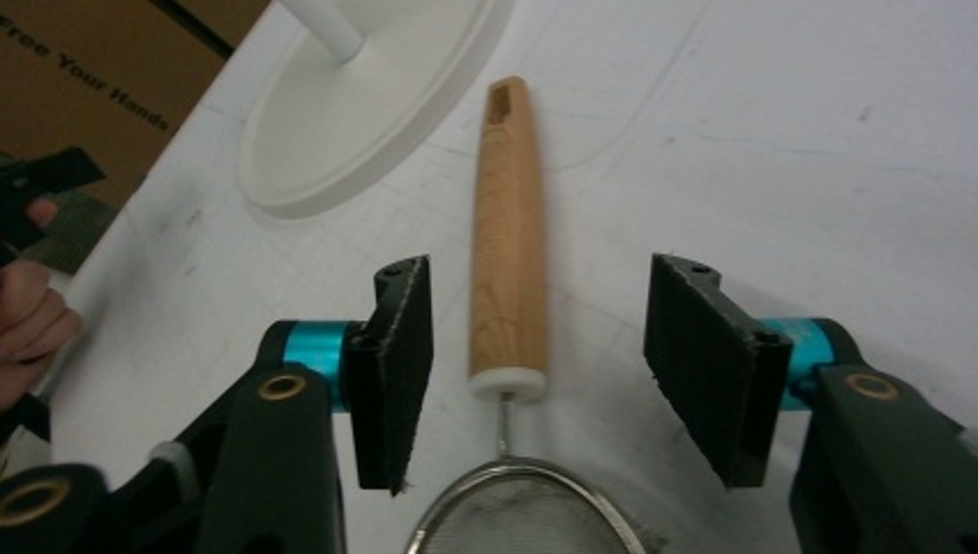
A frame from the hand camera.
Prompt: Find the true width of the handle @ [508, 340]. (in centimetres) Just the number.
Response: 2.1

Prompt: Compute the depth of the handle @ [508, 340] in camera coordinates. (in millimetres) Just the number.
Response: 133

